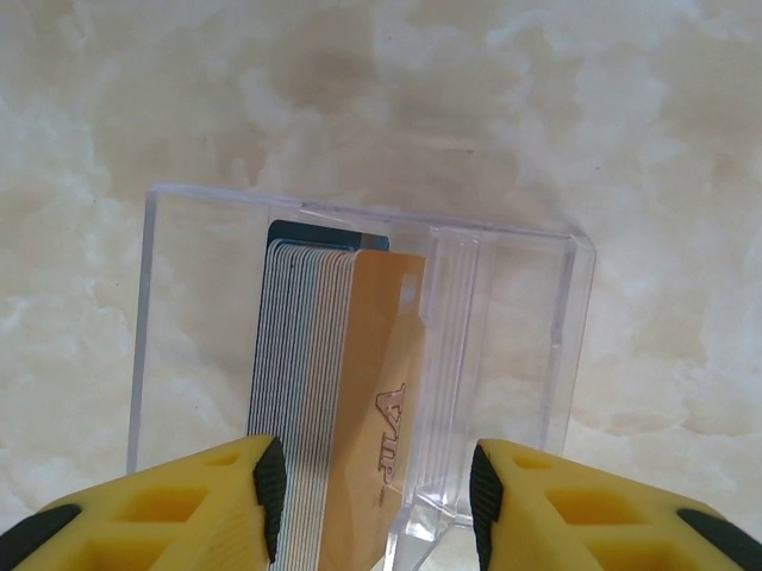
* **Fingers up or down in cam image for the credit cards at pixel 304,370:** Up.
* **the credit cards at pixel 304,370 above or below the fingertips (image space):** Above.
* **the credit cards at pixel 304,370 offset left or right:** 0.6 in left.
